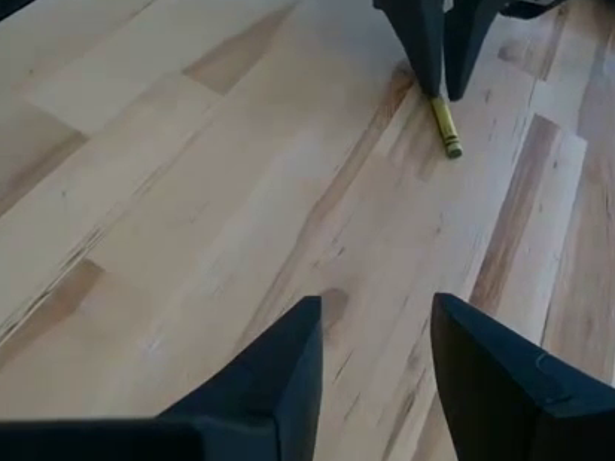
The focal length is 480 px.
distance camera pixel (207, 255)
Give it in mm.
Approx. 238 millimetres.

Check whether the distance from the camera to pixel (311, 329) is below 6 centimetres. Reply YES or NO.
NO.

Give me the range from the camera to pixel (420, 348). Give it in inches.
Approx. 9.2 inches.

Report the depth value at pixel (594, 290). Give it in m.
Approx. 0.273 metres.

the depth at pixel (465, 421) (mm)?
Approx. 81 millimetres.

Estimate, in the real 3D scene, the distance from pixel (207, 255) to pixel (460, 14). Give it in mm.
Approx. 223 millimetres.

